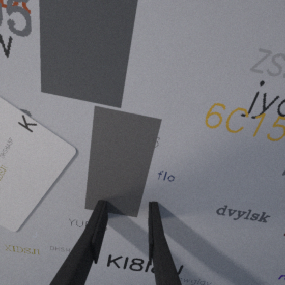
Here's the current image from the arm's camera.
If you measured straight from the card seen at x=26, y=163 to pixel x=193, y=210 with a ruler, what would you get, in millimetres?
roughly 108 mm
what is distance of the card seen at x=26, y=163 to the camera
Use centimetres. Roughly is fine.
That's 10 cm.
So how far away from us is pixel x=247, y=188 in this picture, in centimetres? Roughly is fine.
It's about 11 cm away.
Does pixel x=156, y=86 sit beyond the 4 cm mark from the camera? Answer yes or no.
Yes
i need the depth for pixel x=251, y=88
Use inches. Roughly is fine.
Maybe 3 in.
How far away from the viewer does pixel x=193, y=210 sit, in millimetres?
The depth is 118 mm.
